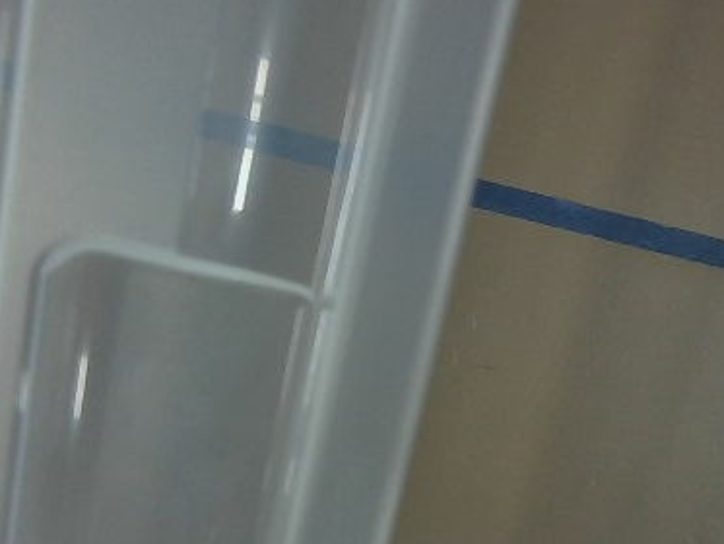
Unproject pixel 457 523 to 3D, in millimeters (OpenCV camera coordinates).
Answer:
(36, 94, 334)

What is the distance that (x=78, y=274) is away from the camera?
31.8 cm

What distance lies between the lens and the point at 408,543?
0.34 metres

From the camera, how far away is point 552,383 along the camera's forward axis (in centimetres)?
31.8

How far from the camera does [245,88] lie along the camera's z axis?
0.30 m

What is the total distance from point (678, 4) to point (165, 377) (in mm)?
216

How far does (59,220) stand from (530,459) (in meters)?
0.19

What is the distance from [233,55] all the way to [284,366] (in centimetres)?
10.7

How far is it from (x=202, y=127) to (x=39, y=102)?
5.3 cm

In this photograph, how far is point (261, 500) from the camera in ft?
1.09

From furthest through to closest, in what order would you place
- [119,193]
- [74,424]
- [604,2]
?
[74,424]
[119,193]
[604,2]

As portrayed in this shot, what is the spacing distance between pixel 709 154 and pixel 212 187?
0.17m

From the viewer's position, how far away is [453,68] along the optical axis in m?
0.29

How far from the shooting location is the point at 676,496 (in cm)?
32.7

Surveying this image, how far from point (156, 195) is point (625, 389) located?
17.8 centimetres

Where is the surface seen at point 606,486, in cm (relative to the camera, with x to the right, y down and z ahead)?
(9.1, 8.0, 32.7)

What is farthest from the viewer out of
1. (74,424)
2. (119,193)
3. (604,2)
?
(74,424)

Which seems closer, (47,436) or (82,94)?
(82,94)

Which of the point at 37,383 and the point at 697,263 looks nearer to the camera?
the point at 697,263

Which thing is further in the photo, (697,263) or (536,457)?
(536,457)

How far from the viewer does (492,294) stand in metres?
0.31

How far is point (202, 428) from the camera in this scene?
32.8 cm

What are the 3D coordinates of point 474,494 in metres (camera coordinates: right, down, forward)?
(0.042, 0.083, 0.331)
